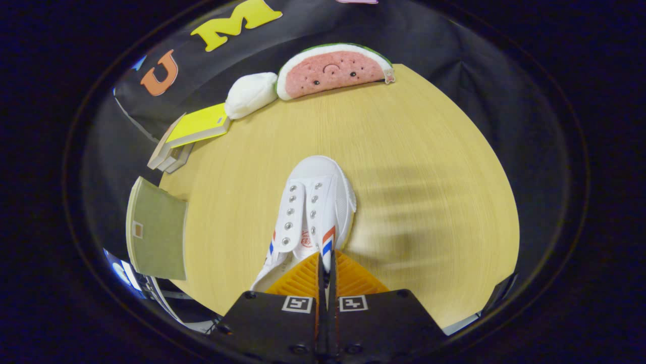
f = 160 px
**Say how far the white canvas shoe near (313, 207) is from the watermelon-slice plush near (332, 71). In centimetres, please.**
About 34 centimetres

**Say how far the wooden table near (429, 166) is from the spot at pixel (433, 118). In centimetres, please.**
About 12 centimetres

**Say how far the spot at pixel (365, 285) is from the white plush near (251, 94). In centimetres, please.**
About 49 centimetres

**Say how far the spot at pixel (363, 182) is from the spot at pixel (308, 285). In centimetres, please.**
About 16 centimetres

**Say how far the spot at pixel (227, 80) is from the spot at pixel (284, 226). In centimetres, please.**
About 74 centimetres

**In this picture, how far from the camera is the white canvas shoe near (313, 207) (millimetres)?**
About 163 millimetres

